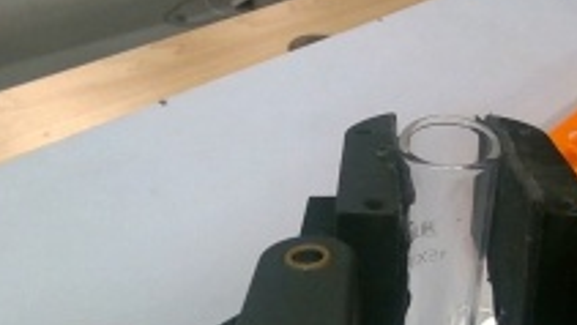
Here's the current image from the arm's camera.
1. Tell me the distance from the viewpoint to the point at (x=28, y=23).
It's roughly 1771 millimetres from the lens.
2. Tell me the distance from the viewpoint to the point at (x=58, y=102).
It's roughly 428 millimetres from the lens.
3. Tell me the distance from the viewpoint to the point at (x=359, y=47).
It's roughly 454 millimetres from the lens.
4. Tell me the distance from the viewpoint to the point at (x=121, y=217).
It's roughly 316 millimetres from the lens.
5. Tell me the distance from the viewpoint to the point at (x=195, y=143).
It's roughly 362 millimetres from the lens.
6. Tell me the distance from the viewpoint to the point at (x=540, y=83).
It's roughly 419 millimetres from the lens.
